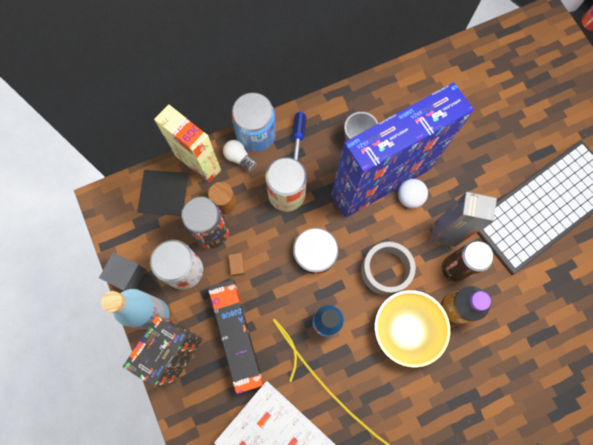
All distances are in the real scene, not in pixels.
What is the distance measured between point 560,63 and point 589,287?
487 millimetres

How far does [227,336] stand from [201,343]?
0.220 ft

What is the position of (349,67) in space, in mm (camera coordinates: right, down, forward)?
(152, -443, 1458)

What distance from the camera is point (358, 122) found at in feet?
3.34

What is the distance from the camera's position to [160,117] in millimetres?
881

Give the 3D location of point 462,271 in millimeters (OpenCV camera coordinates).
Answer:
(292, 86, 893)

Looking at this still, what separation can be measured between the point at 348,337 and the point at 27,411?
1200 millimetres

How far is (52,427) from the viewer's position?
1583mm

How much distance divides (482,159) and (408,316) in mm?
362

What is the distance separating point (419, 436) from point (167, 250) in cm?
55.6

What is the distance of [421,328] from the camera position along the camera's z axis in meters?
0.95

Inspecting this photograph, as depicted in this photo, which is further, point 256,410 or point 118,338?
point 118,338

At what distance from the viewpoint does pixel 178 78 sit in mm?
1152

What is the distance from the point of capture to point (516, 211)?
3.285 feet

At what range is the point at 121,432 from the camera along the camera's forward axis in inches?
62.24

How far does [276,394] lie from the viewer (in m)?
0.89

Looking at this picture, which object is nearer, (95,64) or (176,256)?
(176,256)

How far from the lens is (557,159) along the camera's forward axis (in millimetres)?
1033

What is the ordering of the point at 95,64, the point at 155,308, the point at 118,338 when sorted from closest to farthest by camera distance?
the point at 155,308 → the point at 95,64 → the point at 118,338

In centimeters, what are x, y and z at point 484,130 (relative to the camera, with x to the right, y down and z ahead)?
(39.3, -19.1, 106.3)

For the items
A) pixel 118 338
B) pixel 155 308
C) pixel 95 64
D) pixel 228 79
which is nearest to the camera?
pixel 155 308

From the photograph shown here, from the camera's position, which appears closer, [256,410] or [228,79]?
[256,410]

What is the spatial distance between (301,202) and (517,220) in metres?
0.42
